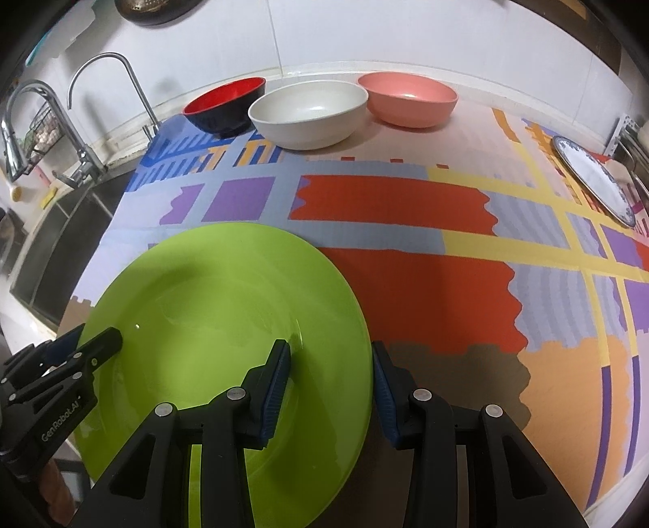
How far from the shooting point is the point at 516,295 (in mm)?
148

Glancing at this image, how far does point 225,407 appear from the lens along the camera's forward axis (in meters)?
0.067

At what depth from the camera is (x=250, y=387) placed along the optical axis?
0.263ft

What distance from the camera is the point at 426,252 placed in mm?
173

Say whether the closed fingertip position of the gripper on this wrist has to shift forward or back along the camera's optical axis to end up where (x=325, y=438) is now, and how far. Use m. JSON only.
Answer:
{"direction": "back", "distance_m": 0.043}

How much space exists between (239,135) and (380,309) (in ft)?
0.996

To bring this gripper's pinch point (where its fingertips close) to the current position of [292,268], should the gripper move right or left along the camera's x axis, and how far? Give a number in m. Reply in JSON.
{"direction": "left", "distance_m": 0.022}

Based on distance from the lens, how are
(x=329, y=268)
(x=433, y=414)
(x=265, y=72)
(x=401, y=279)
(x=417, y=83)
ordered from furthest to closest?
(x=265, y=72), (x=417, y=83), (x=401, y=279), (x=329, y=268), (x=433, y=414)

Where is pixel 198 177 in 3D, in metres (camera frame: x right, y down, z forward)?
(-0.155, -0.121, 0.251)

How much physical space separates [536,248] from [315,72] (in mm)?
401

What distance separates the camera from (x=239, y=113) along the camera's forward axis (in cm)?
24.9

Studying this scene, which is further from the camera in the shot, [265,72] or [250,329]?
[265,72]

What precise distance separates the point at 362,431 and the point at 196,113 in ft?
1.121

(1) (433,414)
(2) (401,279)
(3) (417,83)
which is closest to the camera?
(1) (433,414)

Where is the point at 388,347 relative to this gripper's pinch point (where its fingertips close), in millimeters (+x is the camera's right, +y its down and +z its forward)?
(35, 4, 14)

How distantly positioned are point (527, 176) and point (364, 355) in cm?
29.4

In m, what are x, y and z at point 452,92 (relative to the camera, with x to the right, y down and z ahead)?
(0.160, -0.240, 0.224)

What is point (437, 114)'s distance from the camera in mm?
218

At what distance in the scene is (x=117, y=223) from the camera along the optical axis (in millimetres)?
240

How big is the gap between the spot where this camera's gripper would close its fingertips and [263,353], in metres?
0.037

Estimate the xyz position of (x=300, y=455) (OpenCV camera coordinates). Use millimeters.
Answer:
(-12, 72, 84)

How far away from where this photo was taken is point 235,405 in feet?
0.226

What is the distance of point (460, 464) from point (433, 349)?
0.253 feet

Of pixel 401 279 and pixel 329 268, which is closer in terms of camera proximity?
pixel 329 268

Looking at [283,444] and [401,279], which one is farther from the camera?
[401,279]

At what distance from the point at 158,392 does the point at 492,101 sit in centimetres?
56.7

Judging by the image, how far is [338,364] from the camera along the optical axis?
10.6cm
